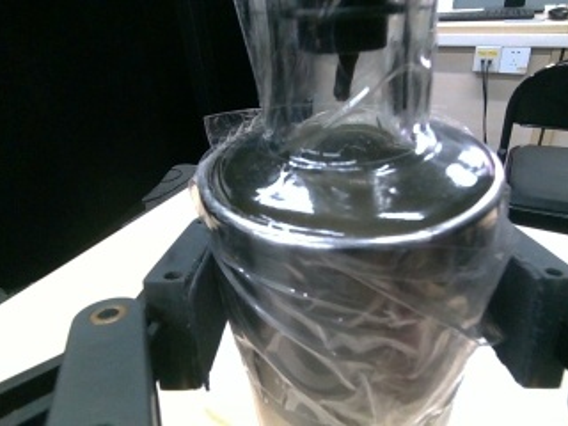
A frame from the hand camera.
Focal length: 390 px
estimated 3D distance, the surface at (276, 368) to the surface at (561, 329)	2 inches
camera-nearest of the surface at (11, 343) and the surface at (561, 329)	The surface at (561, 329)
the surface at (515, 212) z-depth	35 inches
